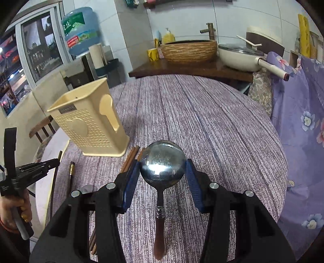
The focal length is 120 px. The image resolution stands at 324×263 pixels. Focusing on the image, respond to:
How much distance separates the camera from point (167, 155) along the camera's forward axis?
0.117 m

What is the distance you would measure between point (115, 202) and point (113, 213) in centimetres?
1.1

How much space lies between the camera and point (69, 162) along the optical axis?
0.270m

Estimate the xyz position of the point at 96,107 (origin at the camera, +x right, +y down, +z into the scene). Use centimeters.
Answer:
(-10.5, -3.5, 17.5)

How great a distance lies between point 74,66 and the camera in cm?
62.4

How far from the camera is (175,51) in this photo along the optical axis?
23.59 inches

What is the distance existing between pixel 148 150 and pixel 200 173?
5.7 cm

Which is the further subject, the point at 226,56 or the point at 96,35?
the point at 96,35

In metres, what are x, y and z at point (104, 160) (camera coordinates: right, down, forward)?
(-0.135, 0.068, 0.260)

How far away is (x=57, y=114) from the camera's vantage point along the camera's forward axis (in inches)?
7.12

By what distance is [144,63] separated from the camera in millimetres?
917

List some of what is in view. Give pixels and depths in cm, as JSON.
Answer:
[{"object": "spoon", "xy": [163, 162], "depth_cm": 11.3}]

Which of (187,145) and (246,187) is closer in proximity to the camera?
(246,187)

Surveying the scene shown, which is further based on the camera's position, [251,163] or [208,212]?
[251,163]

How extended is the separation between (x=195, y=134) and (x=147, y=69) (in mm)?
652

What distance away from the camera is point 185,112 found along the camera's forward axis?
32.9 centimetres

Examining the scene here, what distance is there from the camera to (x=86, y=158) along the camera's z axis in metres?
0.272

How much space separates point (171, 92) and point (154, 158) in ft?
1.175
